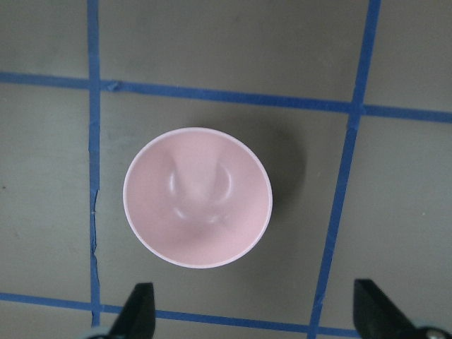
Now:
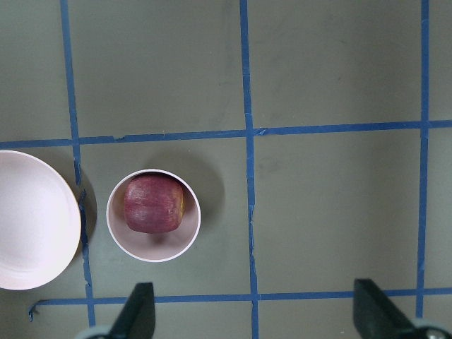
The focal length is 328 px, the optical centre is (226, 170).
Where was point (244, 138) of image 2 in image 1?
[87, 92]
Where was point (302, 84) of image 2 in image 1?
[179, 18]
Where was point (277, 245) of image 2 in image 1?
[128, 248]
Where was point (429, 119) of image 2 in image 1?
[365, 101]
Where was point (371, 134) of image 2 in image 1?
[274, 112]
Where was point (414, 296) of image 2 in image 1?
[305, 334]
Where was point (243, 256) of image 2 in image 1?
[82, 255]
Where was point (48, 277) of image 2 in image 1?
out of view
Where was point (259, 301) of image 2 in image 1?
[102, 313]
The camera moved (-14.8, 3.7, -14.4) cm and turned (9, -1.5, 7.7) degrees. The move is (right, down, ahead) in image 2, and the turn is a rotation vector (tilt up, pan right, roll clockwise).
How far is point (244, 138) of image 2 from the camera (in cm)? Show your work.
In image 1: (87, 92)
Lens distortion: small
With the camera's turn undone = (87, 92) rotated by (-9, 1.5, -7.7) degrees = (94, 163)
Shift in x = 94 - 244 = -150 px
Pixels from centre = 94 - 226 = -132 px
Depth = (focal length * move right - pixels from centre * move ahead) / shift = (328 * (-14.8) - (-132) * (-14.4)) / (-150) = (-4854.4 - 1900.8) / (-150) = -6755.2 / (-150) = 45.0 cm
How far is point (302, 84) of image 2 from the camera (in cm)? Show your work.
In image 1: (179, 18)
Lens distortion: small
With the camera's turn undone = (179, 18) rotated by (-9, 1.5, -7.7) degrees = (175, 84)
Shift in x = 175 - 302 = -127 px
Pixels from centre = 175 - 226 = -51 px
Depth = (focal length * move right - pixels from centre * move ahead) / shift = (328 * (-14.8) - (-51) * (-14.4)) / (-127) = (-4854.4 - 734.4) / (-127) = -5588.8 / (-127) = 44.0 cm
